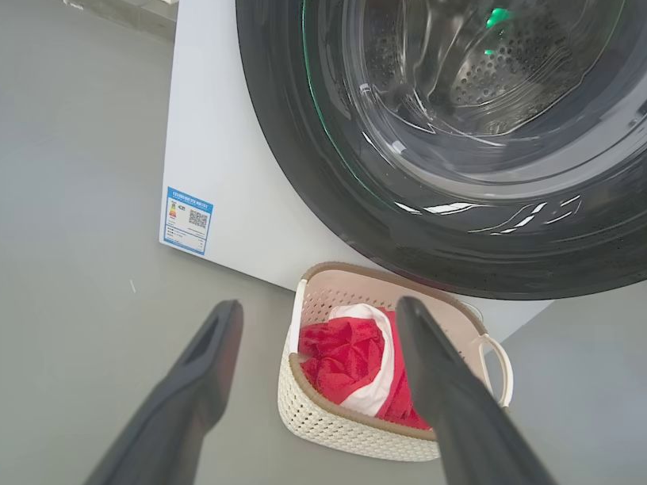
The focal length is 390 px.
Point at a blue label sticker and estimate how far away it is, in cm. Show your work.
Location: (186, 210)
Edge pixels: (164, 216), (209, 226)
Apparent size = √((209 − 164)² + (226 − 216)²) = 46 px
Physical size ≈ 7.1 cm
Depth = focal length × physical size / apparent size = 390 × 7.1 / 46 = 60.2 cm
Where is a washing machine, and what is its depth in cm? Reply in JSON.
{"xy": [507, 133], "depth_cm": 44.7}
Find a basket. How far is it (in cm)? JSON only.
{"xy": [338, 284], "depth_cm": 55.7}
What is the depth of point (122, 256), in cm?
58.6
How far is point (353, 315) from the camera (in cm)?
45.3
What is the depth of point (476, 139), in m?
0.454
